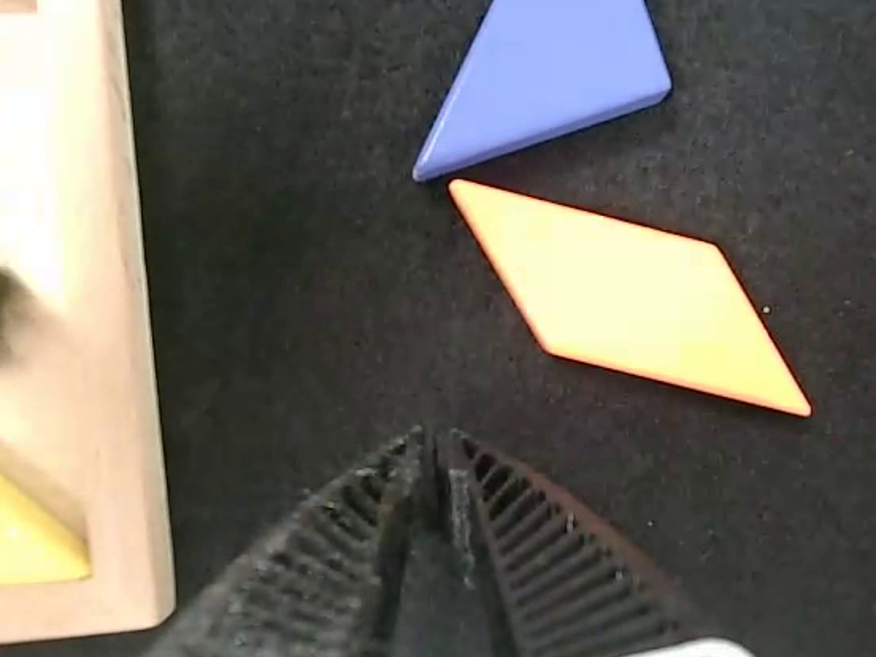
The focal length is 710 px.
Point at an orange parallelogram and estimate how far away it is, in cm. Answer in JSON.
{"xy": [616, 295], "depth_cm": 13.0}
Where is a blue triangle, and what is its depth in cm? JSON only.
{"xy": [562, 59], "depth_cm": 12.9}
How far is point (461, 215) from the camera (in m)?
0.136
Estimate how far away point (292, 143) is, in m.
0.135
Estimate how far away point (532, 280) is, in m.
0.130
